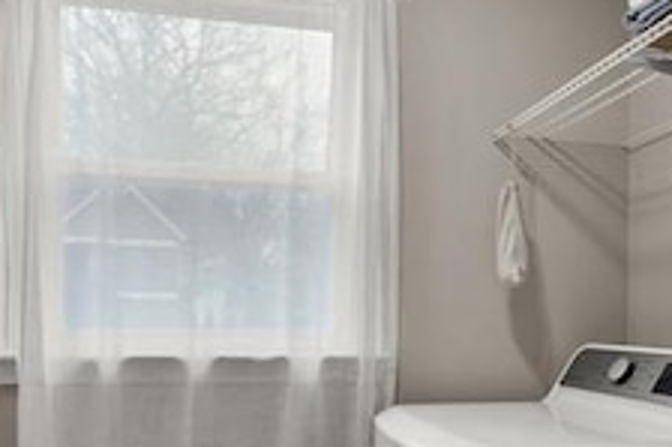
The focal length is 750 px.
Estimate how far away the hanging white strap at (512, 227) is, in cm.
214.6
